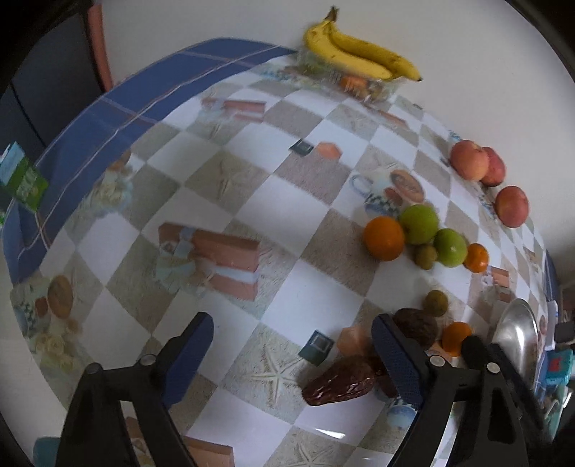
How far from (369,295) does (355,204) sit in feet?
0.30

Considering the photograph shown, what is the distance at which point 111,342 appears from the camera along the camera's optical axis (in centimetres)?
13.2

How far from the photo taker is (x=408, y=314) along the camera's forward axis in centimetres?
16.2

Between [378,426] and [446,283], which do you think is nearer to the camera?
[378,426]

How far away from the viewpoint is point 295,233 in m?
0.19

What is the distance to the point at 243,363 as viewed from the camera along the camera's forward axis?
14.9cm

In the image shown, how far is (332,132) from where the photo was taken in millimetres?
244

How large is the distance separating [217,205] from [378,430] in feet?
0.84

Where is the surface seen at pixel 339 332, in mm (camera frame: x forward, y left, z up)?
(168, -39, -65)

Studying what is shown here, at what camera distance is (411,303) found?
0.19 meters

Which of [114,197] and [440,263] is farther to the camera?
[440,263]

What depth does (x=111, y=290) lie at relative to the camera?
0.481 feet

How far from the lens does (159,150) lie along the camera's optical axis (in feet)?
0.66

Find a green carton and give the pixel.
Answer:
[22,180]

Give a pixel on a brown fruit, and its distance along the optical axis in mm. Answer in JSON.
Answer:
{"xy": [341, 381], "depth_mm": 130}

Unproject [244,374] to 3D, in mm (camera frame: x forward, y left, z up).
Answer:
(146, 36, -92)

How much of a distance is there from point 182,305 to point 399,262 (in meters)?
0.20

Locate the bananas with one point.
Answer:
[359,54]

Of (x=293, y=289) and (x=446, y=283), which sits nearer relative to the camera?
(x=293, y=289)

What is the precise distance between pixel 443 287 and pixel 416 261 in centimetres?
5.1
